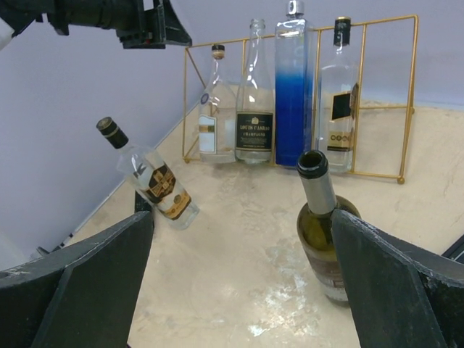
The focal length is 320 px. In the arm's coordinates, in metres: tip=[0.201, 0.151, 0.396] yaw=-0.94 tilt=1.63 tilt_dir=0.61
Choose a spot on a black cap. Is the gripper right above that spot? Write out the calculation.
Black cap: pixel (107, 127)
Going straight down, the gripper lands: below the picture
Offset right in the picture ~ -0.258 m
Offset up in the picture ~ 0.335 m
Picture right, in the arm's axes = (cos(yaw), sin(yaw)) = (cos(-0.94), sin(-0.94)) = (0.590, -0.808)
Picture up, in the arm's axes = (-sin(yaw), cos(yaw)) = (0.808, 0.590)
Move = offset right * picture right + offset up * picture up = -0.258 * (0.590, -0.808) + 0.335 * (0.808, 0.590) = (0.118, 0.406) m
Goal = tip + move = (0.201, 0.151) + (0.118, 0.406) = (0.319, 0.557) m
Length of the move = sqrt(0.118**2 + 0.406**2) = 0.423 m
Lined up (within 0.02 m)? 0.423 >= 0.02, so no
